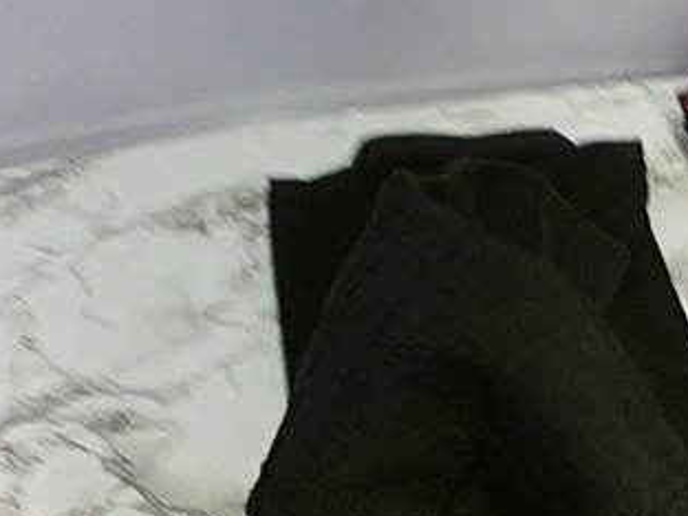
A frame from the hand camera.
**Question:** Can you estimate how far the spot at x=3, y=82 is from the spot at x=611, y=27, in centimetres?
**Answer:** roughly 49 centimetres

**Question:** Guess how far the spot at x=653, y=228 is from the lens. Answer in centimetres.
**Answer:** I'd estimate 51 centimetres.

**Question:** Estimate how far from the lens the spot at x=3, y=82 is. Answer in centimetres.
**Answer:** The spot at x=3, y=82 sits about 49 centimetres away.

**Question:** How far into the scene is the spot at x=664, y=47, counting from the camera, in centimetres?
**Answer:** I'd estimate 61 centimetres.

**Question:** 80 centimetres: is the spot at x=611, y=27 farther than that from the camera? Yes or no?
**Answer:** no

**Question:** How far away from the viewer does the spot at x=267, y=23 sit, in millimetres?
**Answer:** About 506 millimetres.

